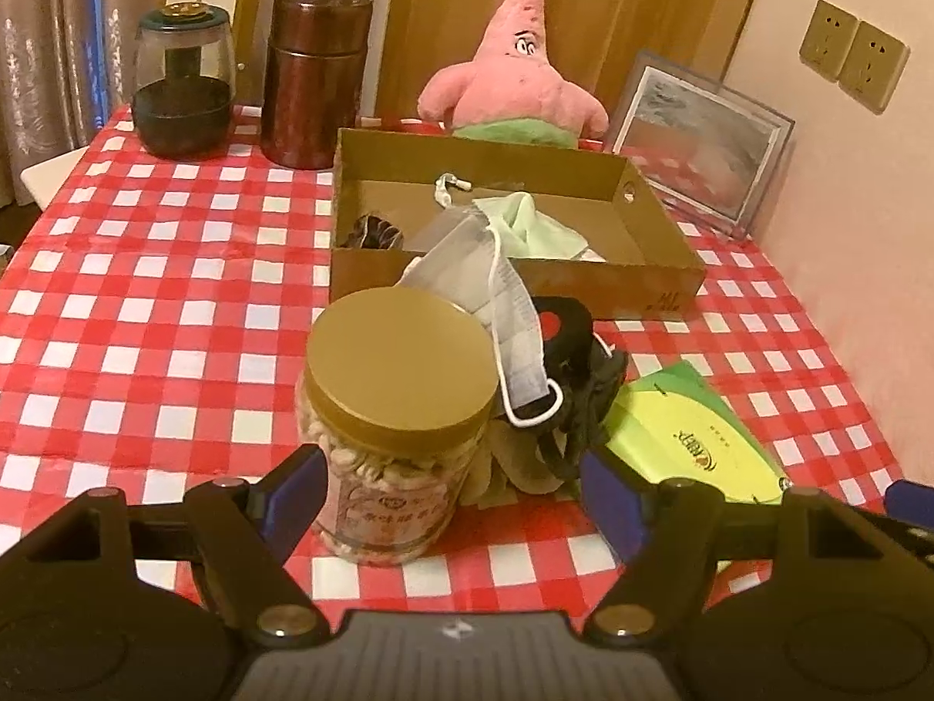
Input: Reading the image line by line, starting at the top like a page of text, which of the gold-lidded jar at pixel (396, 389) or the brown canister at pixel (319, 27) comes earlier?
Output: The brown canister.
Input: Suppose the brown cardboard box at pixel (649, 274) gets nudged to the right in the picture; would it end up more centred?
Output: No.
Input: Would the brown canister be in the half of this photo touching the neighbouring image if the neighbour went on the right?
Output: No.
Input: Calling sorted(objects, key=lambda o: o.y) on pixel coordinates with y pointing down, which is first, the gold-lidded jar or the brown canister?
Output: The brown canister.
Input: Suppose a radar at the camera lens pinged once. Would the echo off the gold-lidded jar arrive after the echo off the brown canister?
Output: No.
